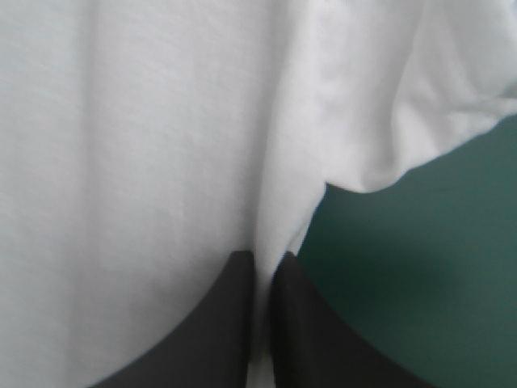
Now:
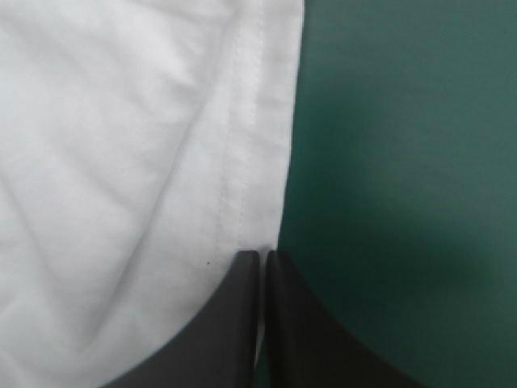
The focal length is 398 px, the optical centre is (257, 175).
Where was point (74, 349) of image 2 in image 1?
out of view
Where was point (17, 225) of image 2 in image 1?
out of view
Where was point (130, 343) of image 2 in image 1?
out of view
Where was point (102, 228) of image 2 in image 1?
out of view
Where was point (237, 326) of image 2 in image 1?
on the gripper
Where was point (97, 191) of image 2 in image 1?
out of view
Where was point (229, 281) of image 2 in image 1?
on the gripper
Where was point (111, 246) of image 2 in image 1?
out of view
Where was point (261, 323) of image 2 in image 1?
on the gripper
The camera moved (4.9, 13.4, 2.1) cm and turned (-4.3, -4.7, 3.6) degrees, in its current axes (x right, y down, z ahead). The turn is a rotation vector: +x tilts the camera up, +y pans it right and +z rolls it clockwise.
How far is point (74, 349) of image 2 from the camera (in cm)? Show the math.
Same point in image 1: out of view, so can't triangulate
Estimated depth ≈ 13.5 cm
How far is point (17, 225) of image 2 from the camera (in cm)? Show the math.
Same point in image 1: out of view, so can't triangulate
Estimated depth ≈ 13.3 cm
